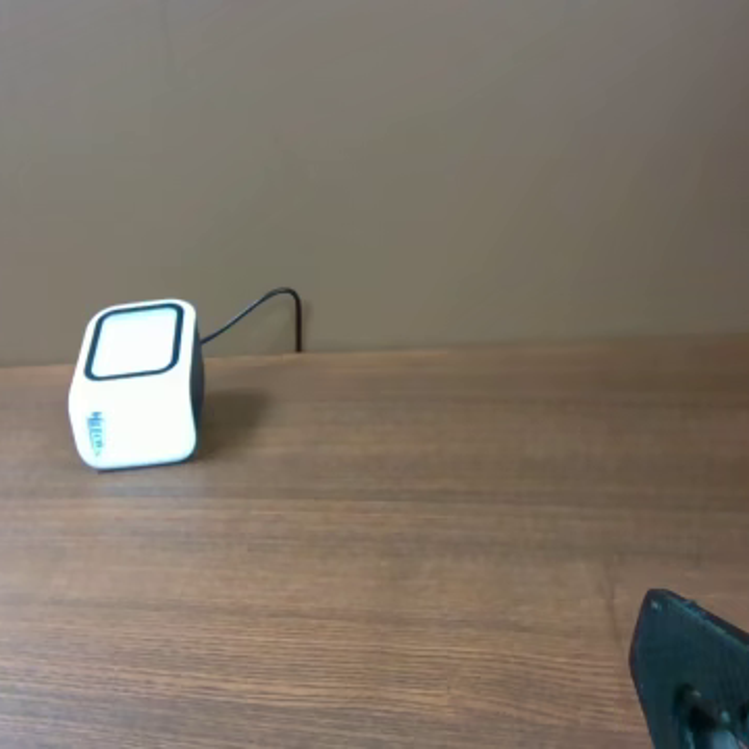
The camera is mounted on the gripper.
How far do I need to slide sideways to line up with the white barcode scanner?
Left: 12.4cm.
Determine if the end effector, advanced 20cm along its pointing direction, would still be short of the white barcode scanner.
Yes.
